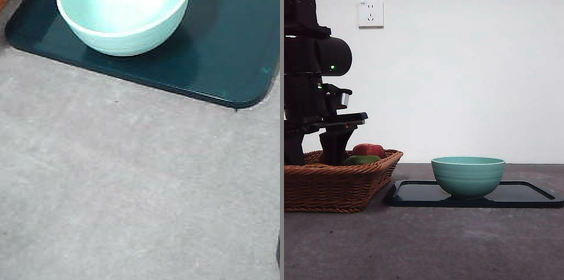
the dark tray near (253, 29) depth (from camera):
18.0 in
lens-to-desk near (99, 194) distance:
15.6 in
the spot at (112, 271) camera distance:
14.3 in
